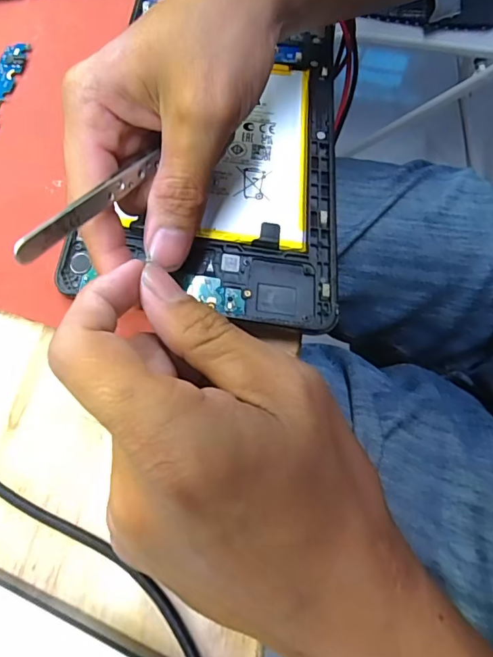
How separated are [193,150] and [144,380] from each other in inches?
3.24

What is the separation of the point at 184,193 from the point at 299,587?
0.12 meters

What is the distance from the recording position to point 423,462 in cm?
33.7

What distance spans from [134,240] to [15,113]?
4.28 inches

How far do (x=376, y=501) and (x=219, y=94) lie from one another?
13.7 centimetres

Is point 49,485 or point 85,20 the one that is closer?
point 49,485

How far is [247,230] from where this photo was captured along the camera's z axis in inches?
8.49

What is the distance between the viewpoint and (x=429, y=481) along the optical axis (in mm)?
332

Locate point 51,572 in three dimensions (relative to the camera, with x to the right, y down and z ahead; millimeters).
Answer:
(-73, 82, 187)

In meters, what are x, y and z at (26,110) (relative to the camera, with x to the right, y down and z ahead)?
(-0.125, -0.123, 0.223)

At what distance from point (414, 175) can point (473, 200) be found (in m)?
0.05

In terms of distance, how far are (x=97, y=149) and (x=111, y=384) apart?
0.283 feet

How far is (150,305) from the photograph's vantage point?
0.16 metres

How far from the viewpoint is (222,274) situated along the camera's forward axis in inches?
8.32

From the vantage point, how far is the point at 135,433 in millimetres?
127

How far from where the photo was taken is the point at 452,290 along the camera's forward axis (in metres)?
0.40

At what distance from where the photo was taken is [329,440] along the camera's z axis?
0.500 feet

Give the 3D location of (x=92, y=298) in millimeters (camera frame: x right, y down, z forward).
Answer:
(-50, -11, 145)

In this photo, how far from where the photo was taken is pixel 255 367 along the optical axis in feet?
0.51
